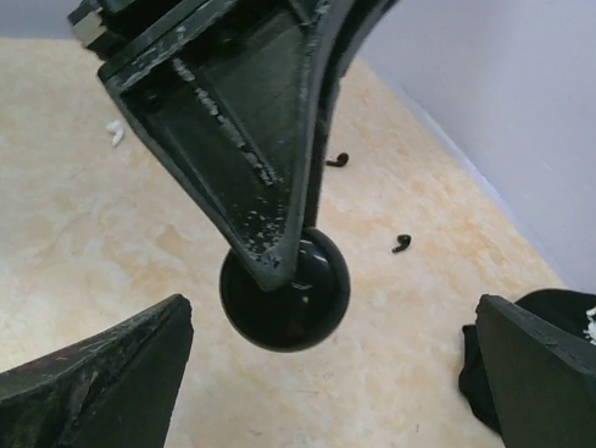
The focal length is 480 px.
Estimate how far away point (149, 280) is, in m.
0.408
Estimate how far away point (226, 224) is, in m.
0.158
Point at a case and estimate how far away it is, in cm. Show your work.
Position in the image: (288, 293)
Opposite edges: (226, 314), (349, 274)
Span in pixels = sqrt((349 - 226)**2 + (314 - 274)**2) = 129 px
True span ~ 4.7 cm
Distance from the camera = focal length * true span / span in pixels = 480 * 4.7 / 129 = 17.5 cm
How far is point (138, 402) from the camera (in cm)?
11.1
